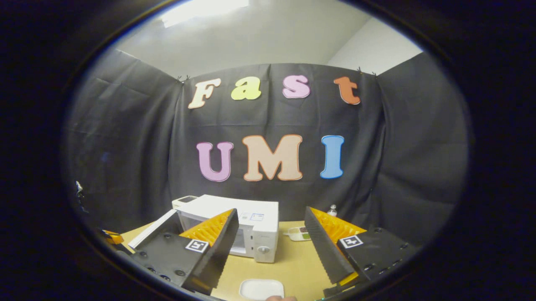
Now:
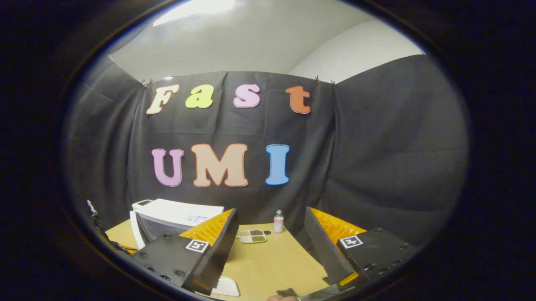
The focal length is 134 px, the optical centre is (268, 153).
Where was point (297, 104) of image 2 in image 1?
[346, 94]
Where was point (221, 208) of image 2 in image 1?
[273, 203]
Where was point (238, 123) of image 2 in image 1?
[290, 114]
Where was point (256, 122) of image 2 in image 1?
[310, 112]
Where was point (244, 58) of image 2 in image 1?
[278, 52]
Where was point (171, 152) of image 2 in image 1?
[219, 145]
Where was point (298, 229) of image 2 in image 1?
hidden
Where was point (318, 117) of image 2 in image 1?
[368, 108]
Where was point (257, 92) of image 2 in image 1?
[305, 82]
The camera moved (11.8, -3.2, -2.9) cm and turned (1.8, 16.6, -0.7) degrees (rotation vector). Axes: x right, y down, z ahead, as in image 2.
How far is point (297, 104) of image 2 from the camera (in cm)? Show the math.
Match in image 1: (346, 94)
Lens distortion: too large to triangulate
Depth by eye ≈ 100.1 cm
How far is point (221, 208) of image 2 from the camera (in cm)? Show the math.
Match in image 1: (273, 203)
Lens distortion: too large to triangulate
Depth by eye ≈ 65.4 cm
